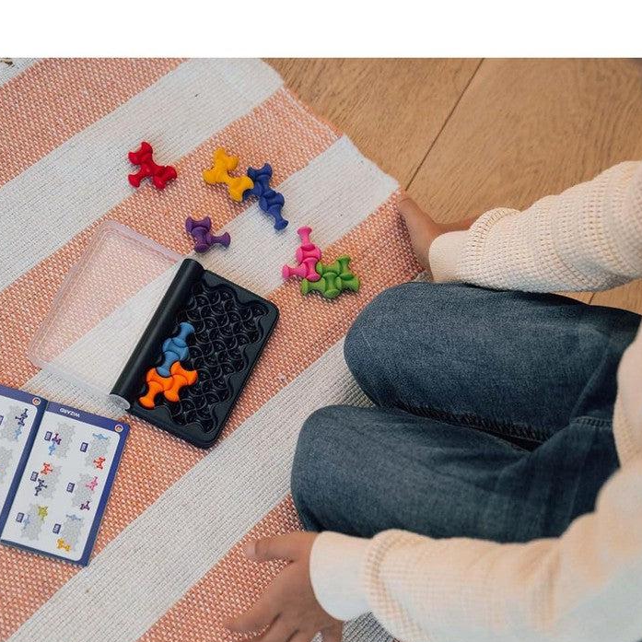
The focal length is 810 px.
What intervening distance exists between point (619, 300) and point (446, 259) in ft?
0.86

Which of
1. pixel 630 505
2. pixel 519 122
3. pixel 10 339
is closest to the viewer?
pixel 630 505

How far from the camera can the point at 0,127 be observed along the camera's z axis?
37.0 inches

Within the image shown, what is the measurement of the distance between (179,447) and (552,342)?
404 millimetres

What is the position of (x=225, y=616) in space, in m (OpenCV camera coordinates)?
(-0.10, 0.31, 0.84)

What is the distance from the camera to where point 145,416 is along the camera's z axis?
87cm

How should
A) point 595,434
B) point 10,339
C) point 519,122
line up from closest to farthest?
1. point 595,434
2. point 10,339
3. point 519,122

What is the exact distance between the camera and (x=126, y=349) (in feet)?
2.95

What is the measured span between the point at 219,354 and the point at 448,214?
34 centimetres

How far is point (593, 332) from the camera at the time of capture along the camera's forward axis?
0.75 m

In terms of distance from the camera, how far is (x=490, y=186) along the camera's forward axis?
1027mm

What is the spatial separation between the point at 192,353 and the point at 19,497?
0.24m

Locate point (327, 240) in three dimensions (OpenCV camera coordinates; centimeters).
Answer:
(1, -9, 97)

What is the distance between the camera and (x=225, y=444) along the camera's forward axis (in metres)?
0.88

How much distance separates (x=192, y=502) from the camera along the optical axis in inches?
34.0

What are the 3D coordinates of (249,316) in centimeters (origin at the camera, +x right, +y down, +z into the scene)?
(-8, 0, 91)

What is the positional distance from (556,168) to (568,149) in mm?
31

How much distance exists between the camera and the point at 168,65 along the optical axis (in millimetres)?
991

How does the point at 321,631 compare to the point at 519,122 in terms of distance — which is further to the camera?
the point at 519,122

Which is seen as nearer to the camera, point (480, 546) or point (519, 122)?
point (480, 546)

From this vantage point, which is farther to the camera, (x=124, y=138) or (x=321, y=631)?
(x=124, y=138)

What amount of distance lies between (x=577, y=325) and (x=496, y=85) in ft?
1.38

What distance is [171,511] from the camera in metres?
0.86
